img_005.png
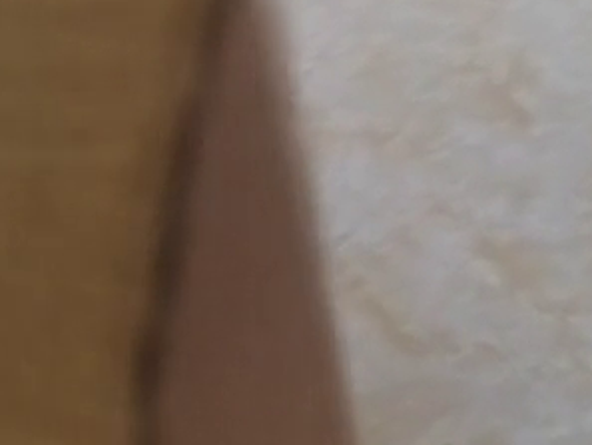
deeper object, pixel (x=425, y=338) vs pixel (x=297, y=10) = pixel (x=297, y=10)
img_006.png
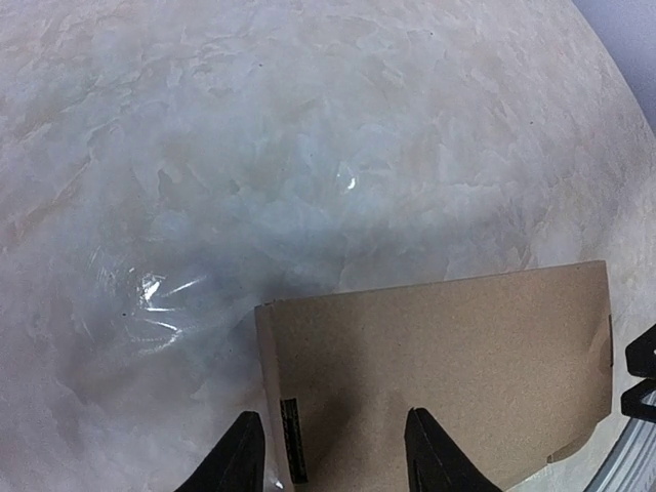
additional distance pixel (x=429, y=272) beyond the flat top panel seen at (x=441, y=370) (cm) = 7
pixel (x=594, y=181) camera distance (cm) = 25
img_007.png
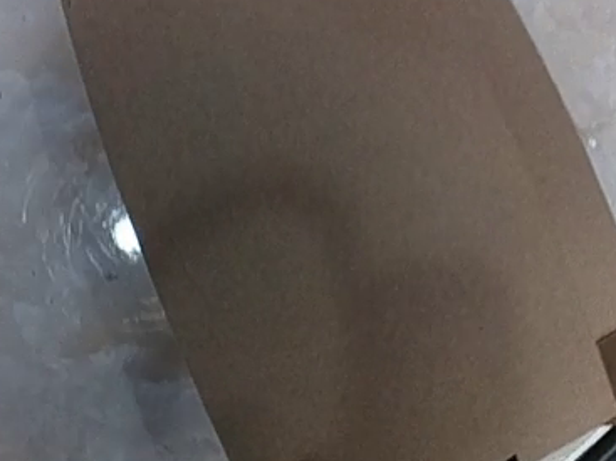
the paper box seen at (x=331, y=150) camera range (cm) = 13
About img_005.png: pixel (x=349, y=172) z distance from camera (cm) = 45
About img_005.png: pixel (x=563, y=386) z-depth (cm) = 36
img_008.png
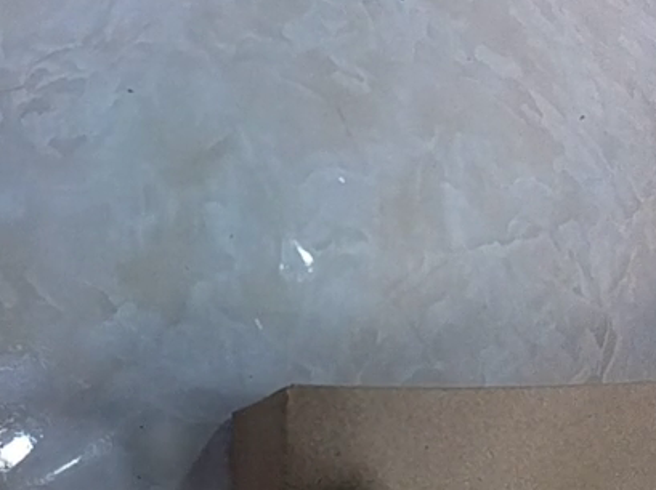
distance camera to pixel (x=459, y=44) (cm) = 24
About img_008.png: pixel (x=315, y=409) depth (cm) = 10
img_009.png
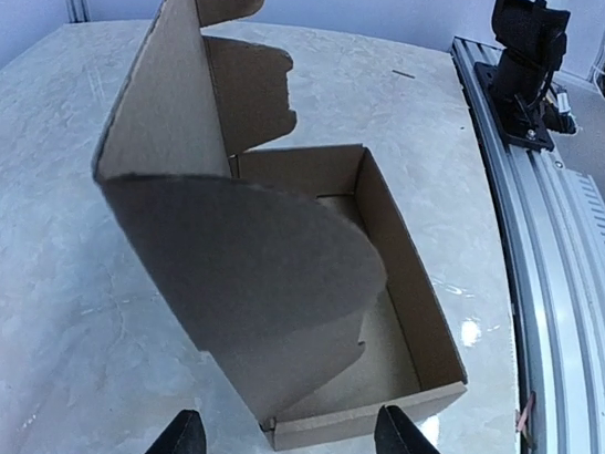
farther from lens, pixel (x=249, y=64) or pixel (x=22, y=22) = pixel (x=22, y=22)
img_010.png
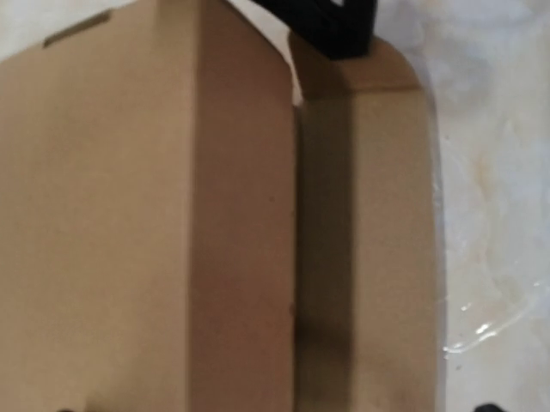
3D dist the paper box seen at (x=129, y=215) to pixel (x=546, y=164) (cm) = 16
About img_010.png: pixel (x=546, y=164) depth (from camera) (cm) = 16
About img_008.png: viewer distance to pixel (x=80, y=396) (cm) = 13
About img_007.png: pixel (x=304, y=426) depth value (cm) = 12
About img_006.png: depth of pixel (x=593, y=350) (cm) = 15
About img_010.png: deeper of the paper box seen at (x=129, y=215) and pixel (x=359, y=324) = pixel (x=359, y=324)
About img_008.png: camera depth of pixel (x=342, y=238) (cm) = 18
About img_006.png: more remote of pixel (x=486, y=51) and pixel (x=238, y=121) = pixel (x=486, y=51)
